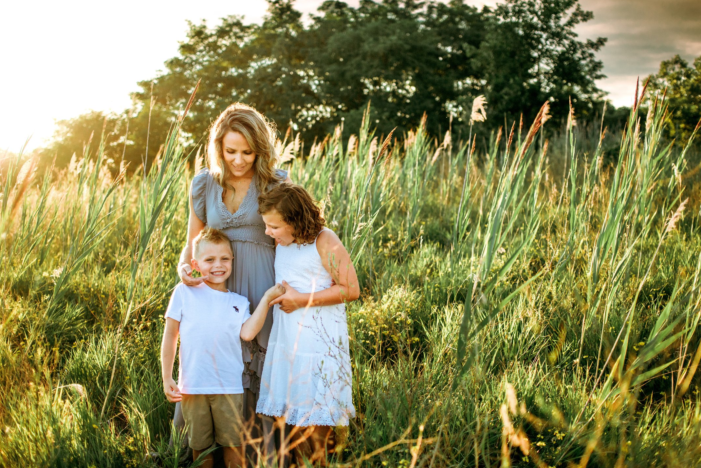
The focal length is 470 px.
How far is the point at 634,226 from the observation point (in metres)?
2.21

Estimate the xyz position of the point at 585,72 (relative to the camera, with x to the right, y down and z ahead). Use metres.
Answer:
(10.10, -6.92, 20.12)

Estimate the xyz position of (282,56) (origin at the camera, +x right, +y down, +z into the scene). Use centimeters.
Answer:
(-321, -843, 2275)

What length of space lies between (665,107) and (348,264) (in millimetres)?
1928

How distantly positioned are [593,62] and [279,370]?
2243cm

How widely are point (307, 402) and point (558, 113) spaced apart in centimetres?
2019

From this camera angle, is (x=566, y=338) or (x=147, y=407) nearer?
(x=147, y=407)

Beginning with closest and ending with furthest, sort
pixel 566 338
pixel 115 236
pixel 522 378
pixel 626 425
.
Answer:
pixel 626 425 < pixel 522 378 < pixel 566 338 < pixel 115 236

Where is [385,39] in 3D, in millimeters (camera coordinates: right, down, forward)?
(1554, -8597, 21070)

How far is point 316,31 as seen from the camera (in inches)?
952

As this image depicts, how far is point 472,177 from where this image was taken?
222 inches

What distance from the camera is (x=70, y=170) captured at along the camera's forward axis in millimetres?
5238

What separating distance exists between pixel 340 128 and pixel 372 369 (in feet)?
8.87

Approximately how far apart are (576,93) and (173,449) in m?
21.3

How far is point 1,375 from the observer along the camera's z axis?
228 centimetres

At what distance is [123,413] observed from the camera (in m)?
2.41

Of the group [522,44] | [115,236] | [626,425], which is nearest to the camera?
[626,425]

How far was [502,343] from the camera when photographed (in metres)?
2.57

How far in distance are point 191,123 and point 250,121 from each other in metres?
20.7

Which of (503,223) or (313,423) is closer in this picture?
(313,423)

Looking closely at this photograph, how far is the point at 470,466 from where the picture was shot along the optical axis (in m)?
1.66

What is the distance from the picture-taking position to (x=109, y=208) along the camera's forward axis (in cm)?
296

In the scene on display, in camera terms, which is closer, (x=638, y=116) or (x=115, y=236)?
(x=638, y=116)
